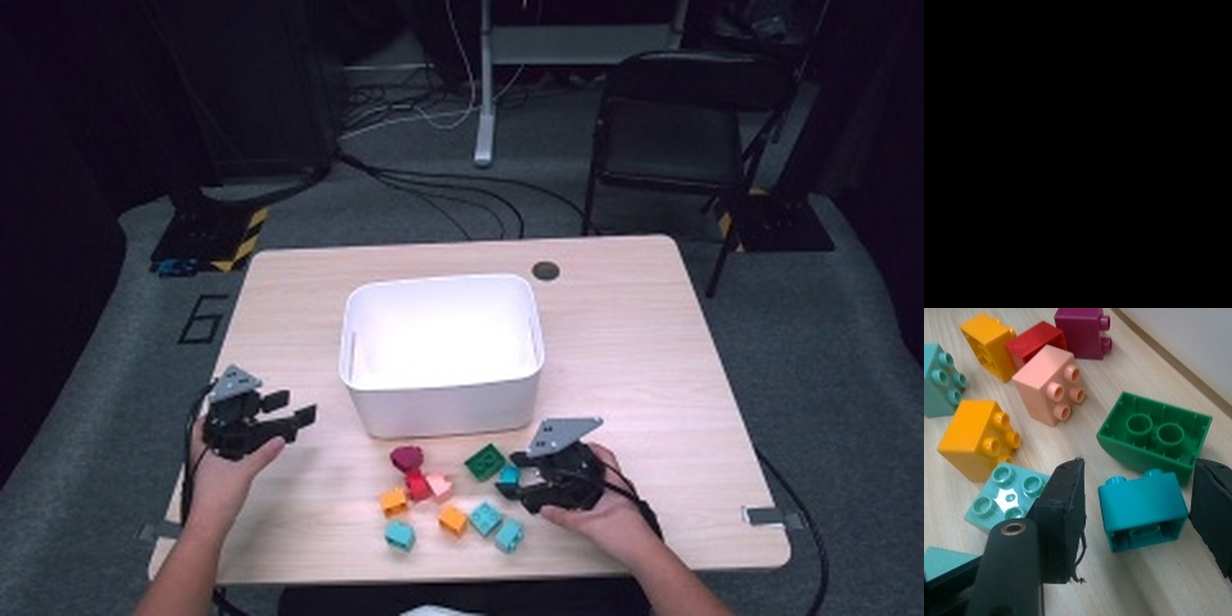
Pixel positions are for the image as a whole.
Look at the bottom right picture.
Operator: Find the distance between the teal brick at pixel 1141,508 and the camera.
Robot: Approx. 91 mm.
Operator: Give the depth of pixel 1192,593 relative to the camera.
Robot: Approx. 111 mm.
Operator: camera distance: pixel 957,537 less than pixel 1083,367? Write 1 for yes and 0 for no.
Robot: 1
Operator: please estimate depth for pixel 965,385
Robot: Approx. 202 mm.
